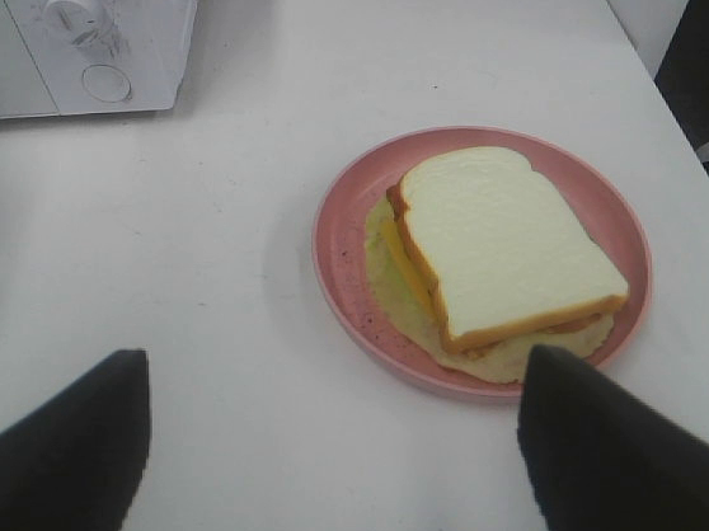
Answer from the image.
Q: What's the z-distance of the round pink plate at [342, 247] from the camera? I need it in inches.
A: 17.1 inches or so.
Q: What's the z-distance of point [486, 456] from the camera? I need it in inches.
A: 14.1 inches or so.
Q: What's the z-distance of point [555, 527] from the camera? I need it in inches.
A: 4.4 inches or so.
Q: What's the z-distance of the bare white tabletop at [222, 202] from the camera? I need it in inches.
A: 18.5 inches or so.
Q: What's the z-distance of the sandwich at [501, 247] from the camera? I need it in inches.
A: 14.8 inches or so.
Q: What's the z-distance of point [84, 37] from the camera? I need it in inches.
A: 16.8 inches or so.
